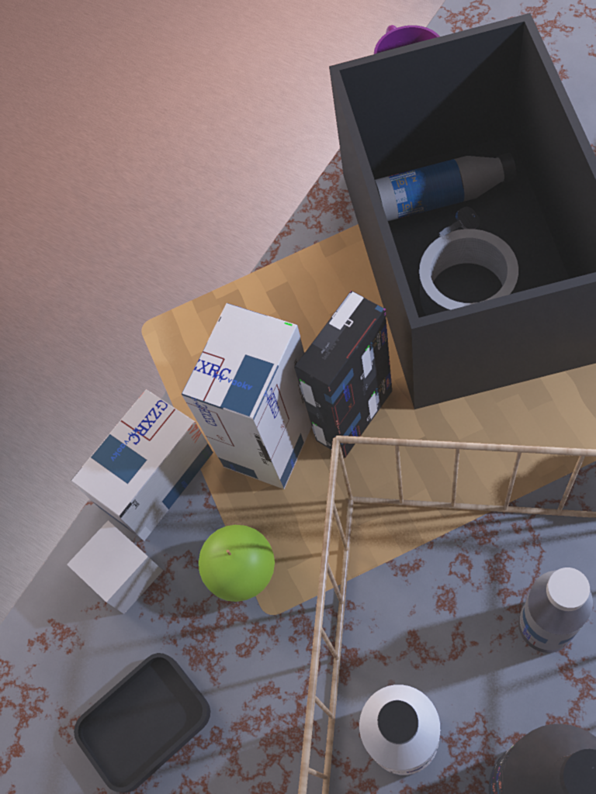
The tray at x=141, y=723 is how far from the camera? Approximately 84.0 cm.
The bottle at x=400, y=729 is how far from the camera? Approximately 68.1 cm.
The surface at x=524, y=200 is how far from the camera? Approximately 101.3 cm.
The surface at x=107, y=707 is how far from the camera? Approximately 84.9 cm.
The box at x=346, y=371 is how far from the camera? Approximately 78.8 cm.
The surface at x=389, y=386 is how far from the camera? Approximately 92.4 cm.
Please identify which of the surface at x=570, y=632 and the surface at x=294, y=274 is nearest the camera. the surface at x=570, y=632
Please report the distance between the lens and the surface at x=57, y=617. Depth: 89.2 cm.
